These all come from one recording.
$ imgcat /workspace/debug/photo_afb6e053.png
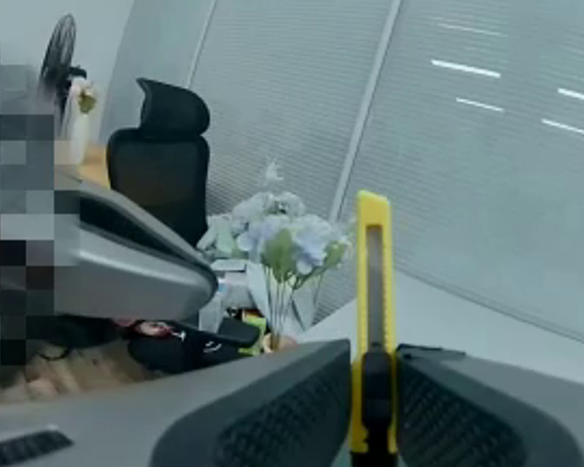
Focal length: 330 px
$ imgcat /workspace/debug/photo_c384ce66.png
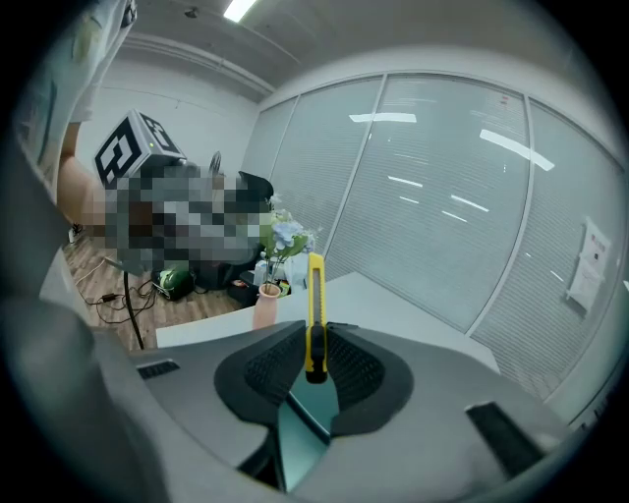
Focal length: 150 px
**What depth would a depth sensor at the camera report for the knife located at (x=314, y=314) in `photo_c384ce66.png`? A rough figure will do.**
approximately 0.11 m

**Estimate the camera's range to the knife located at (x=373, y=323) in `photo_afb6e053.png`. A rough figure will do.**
approximately 0.11 m

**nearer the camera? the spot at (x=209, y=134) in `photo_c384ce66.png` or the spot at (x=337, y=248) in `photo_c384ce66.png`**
the spot at (x=337, y=248) in `photo_c384ce66.png`

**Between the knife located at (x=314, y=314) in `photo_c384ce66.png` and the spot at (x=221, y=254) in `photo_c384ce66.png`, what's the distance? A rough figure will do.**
approximately 0.10 m

